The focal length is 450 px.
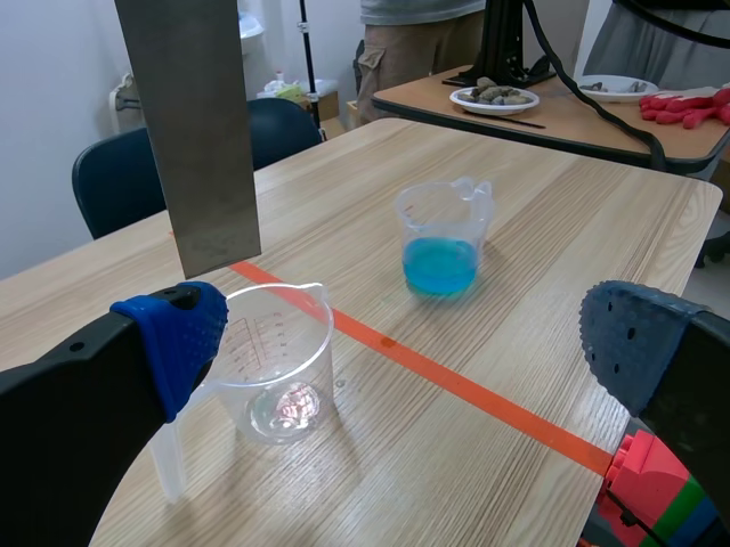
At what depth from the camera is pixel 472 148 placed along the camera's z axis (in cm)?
76.2

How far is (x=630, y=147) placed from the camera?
2.336 ft

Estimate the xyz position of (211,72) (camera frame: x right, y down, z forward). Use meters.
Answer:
(-0.072, -0.097, 0.205)

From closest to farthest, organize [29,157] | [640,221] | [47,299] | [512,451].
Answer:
[512,451] → [47,299] → [640,221] → [29,157]

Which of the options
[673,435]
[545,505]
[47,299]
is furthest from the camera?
[47,299]

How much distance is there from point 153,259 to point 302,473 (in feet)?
1.125

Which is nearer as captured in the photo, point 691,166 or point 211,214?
point 211,214

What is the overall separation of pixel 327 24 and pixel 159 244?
2.401m

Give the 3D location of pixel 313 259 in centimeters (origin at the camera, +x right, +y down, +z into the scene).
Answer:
(-6.2, -2.7, 50.9)

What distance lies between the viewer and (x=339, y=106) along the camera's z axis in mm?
2628

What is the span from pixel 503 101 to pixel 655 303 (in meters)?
0.918

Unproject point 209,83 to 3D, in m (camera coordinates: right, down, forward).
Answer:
(-0.074, -0.093, 0.208)

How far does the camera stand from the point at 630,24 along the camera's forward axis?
1.460 meters

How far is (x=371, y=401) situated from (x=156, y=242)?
367mm

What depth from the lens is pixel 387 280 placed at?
47.0cm

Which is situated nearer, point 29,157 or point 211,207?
point 211,207

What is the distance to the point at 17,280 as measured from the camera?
0.500 m

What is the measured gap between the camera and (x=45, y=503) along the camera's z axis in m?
0.066

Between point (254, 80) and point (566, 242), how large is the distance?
7.926 ft

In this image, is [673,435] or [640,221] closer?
[673,435]

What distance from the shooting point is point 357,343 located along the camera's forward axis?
0.398 m

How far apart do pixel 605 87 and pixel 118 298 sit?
1.042 metres

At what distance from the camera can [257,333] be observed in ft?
1.107
